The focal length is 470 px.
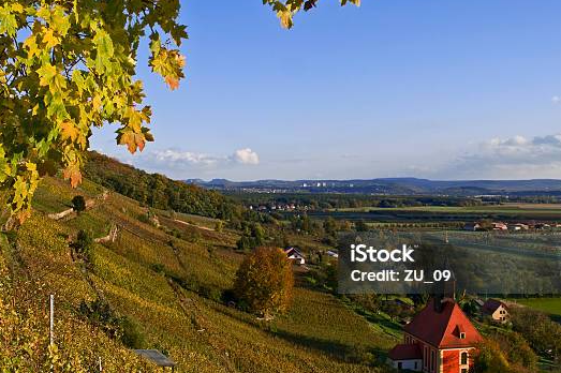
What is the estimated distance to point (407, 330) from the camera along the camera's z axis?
185 feet

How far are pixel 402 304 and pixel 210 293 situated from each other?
36.9 metres

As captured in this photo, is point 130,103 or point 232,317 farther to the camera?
point 232,317

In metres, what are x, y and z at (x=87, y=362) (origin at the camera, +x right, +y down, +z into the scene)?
(-4.50, 4.11, 10.94)

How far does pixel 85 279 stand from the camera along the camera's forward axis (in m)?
27.4

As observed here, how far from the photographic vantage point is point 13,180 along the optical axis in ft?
10.5

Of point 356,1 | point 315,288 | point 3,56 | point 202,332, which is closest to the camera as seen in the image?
point 3,56

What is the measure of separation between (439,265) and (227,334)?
49756mm

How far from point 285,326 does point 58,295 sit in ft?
111

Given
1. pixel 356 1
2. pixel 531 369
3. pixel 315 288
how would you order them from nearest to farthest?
pixel 356 1
pixel 531 369
pixel 315 288

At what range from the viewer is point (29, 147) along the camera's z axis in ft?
9.82

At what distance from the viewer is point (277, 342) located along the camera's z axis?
139 feet

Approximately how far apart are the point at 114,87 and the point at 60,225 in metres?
36.2

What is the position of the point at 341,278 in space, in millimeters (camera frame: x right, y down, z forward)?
(9119, 13694, 70235)

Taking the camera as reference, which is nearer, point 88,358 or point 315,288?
point 88,358

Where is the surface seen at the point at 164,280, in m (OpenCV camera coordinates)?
(-10.61, 8.60, 43.05)

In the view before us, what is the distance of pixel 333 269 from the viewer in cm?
7280

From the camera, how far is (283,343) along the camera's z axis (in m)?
42.7

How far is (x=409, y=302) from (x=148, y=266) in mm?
46636

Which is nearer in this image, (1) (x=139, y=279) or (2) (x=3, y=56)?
(2) (x=3, y=56)

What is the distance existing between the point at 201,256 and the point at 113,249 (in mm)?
17496

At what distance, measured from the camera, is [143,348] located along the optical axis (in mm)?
18913

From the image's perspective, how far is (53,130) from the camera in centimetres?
280
